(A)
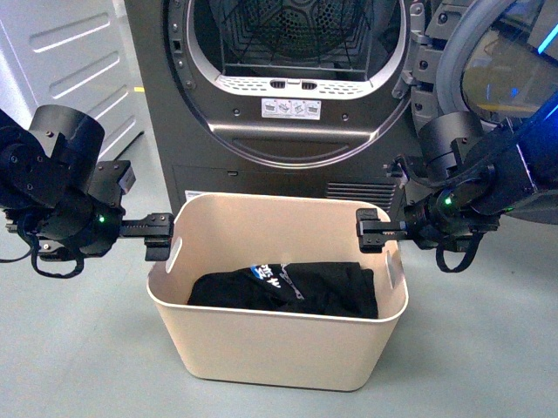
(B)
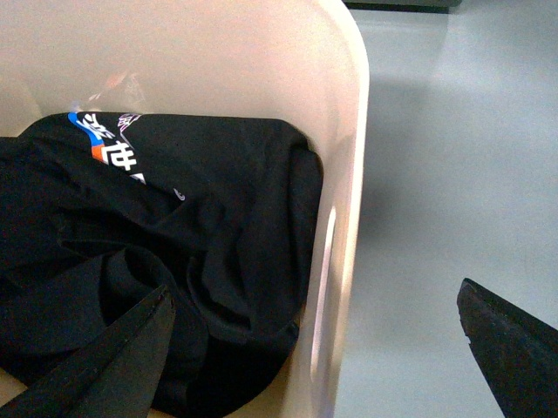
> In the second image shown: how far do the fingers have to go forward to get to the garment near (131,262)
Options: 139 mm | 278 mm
139 mm
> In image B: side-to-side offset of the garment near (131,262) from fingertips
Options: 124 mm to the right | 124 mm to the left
124 mm to the left
